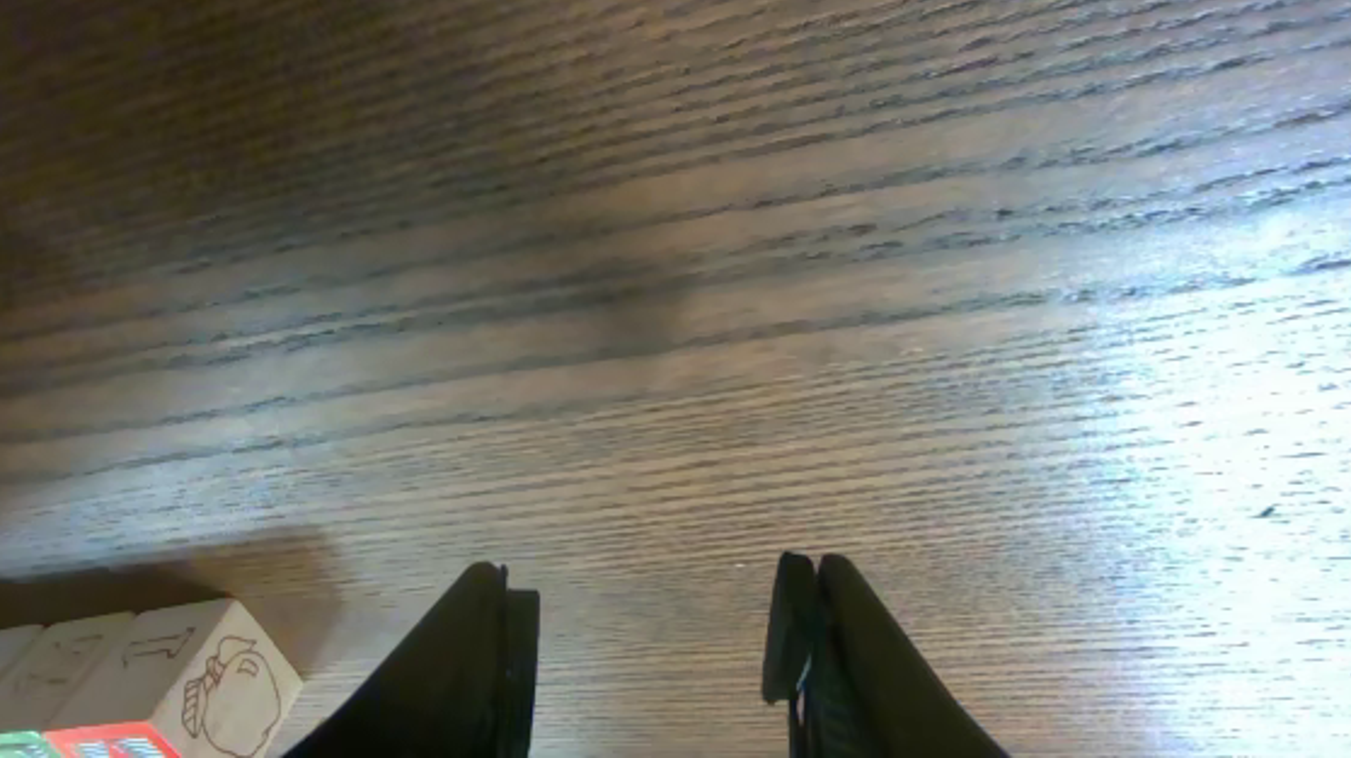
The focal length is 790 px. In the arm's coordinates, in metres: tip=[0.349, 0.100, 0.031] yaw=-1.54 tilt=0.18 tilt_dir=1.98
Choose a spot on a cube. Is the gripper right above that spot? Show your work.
Cube: at (35, 686)
Spot straight below the gripper: (646, 418)
Error right in the picture ≈ -0.129 m
Error up in the picture ≈ -0.076 m
Picture right, in the arm's axes = (cos(yaw), sin(yaw)) = (cos(-1.54), sin(-1.54)) = (0.031, -1.000)
Picture up, in the arm's axes = (-sin(yaw), cos(yaw)) = (1.000, 0.031)
Move = error right · picture right + error up · picture up = -0.129 · (0.031, -1.000) + (-0.076) · (1.000, 0.031) = (-0.080, 0.127) m
Target = tip + move = (0.349, 0.100) + (-0.080, 0.127) = (0.269, 0.227) m
Length of the move = √((-0.080)² + 0.127²) = 0.150 m
Lined up (within 0.02 m)? 0.150 ≥ 0.02, so no
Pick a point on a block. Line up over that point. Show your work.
Block: at (190, 693)
Spot straight below the gripper: (646, 418)
Error right in the picture ≈ -0.088 m
Error up in the picture ≈ -0.066 m
Picture right, in the arm's axes = (cos(yaw), sin(yaw)) = (cos(-1.54), sin(-1.54)) = (0.031, -1.000)
Picture up, in the arm's axes = (-sin(yaw), cos(yaw)) = (1.000, 0.031)
Move = error right · picture right + error up · picture up = -0.088 · (0.031, -1.000) + (-0.066) · (1.000, 0.031) = (-0.069, 0.086) m
Target = tip + move = (0.349, 0.100) + (-0.069, 0.086) = (0.280, 0.186) m
Length of the move = √((-0.069)² + 0.086²) = 0.110 m
Already lined up (within 0.02 m)? 0.110 ≥ 0.02, so no
